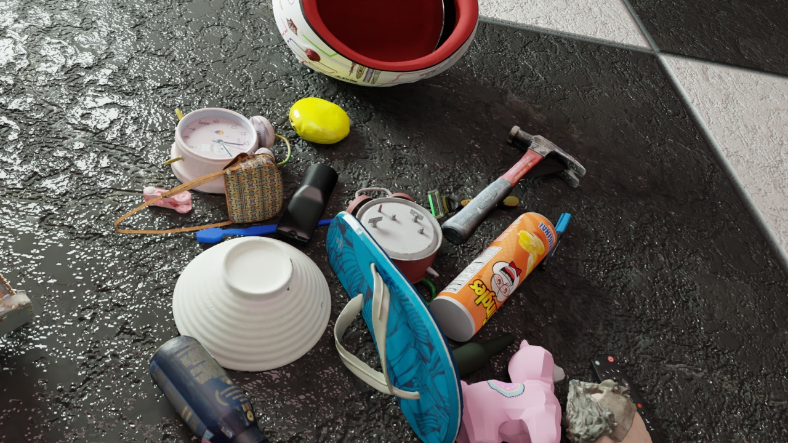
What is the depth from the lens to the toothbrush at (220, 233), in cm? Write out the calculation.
Edge pixels: (194, 235), (328, 224)
True size across the view: about 17.1 cm
Size in the image = sqrt((328 - 194)^2 + (235 - 224)^2) = 134 px
Focal length: about 560 px
Distance = focal length * true size / size in the image = 560 * 17.1 / 134 = 71.5 cm
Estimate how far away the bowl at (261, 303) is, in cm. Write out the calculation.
Edge pixels: (172, 303), (331, 303)
True size across the view: about 17.6 cm
Size in the image = 331 - 172 = 159 px
Distance = focal length * true size / size in the image = 560 * 17.6 / 159 = 62.0 cm
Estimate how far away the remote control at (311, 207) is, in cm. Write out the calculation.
Edge pixels: (328, 165), (290, 238)
True size across the view: about 10.9 cm
Size in the image = sqrt((328 - 290)^2 + (238 - 165)^2) = 82 px
Distance = focal length * true size / size in the image = 560 * 10.9 / 82 = 74.4 cm
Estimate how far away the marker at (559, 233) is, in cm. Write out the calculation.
Edge pixels: (567, 212), (540, 270)
True size across the view: about 9.2 cm
Size in the image = sqrt((567 - 540)^2 + (270 - 212)^2) = 64 px
Distance = focal length * true size / size in the image = 560 * 9.2 / 64 = 80.5 cm
